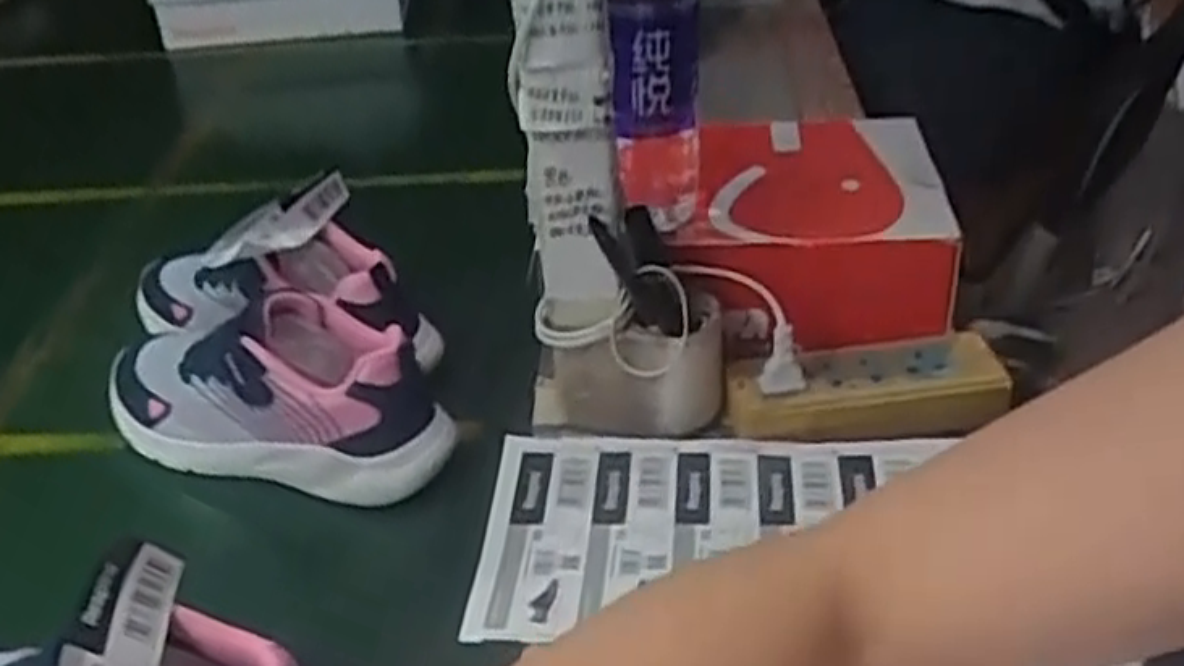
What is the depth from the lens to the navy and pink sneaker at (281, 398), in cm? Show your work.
Edges: (112, 363), (456, 432)
Physical span across the view ≈ 21.7 cm
Apparent span = √((456 - 112)² + (432 - 363)²) = 351 px
Focal length ≈ 1120 px
Distance = focal length × physical span / apparent span = 1120 × 21.7 / 351 = 69.2 cm
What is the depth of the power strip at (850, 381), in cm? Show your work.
Edges: (725, 410), (1011, 379)
Physical span across the view ≈ 16.5 cm
Apparent span = √((1011 - 725)² + (410 - 379)²) = 288 px
Distance = focal length × physical span / apparent span = 1120 × 16.5 / 288 = 64.2 cm
